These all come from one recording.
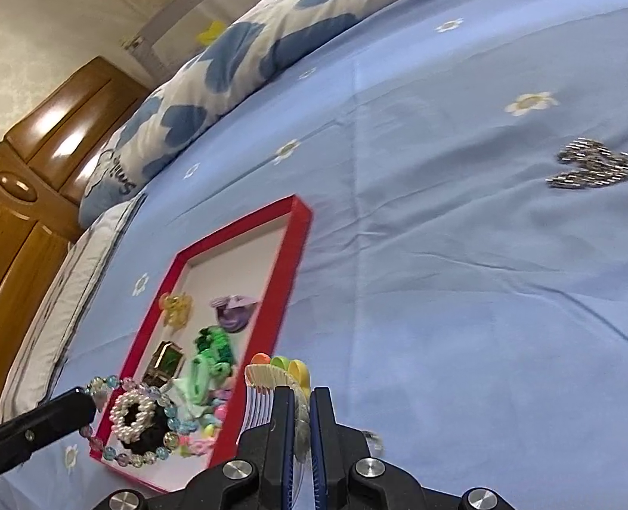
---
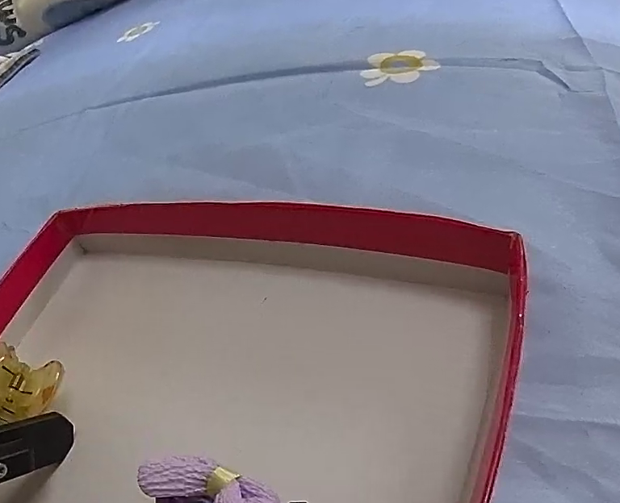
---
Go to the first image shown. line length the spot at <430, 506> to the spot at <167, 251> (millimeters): 576
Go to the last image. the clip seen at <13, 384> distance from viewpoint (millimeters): 155
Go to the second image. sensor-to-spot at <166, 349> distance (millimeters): 175
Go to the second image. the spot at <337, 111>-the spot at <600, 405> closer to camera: spot at <600, 405>
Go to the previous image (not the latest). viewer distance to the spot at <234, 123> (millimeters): 803
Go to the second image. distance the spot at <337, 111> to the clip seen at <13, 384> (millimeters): 204
